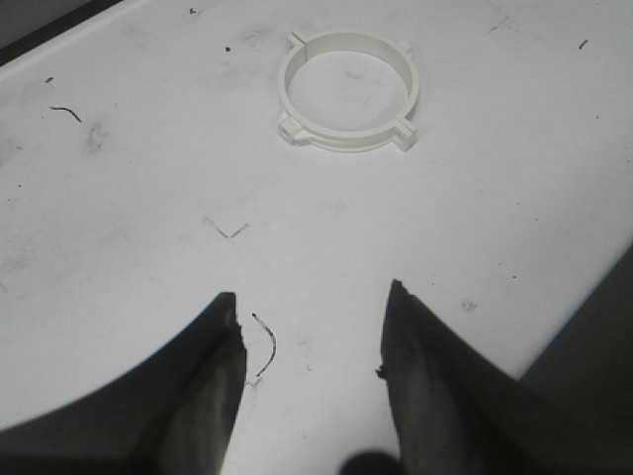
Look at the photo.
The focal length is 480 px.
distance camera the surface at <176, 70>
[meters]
Looks like 0.443 m.
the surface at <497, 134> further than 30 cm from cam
Yes
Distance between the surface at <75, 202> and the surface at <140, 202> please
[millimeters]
Estimated: 50 mm.
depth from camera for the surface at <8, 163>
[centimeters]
Close to 39.5 cm.
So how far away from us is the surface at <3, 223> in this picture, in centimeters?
About 37.0 cm.
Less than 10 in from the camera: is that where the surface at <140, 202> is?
No
